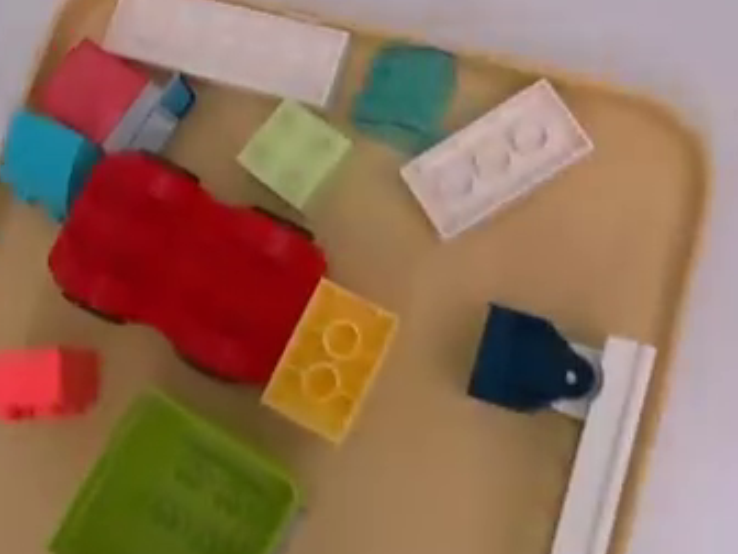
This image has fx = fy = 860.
<question>Determine whether the studded yellow brick is within 35 centimeters of the end-effector fingertips.
A: Yes B: No</question>
<answer>A</answer>
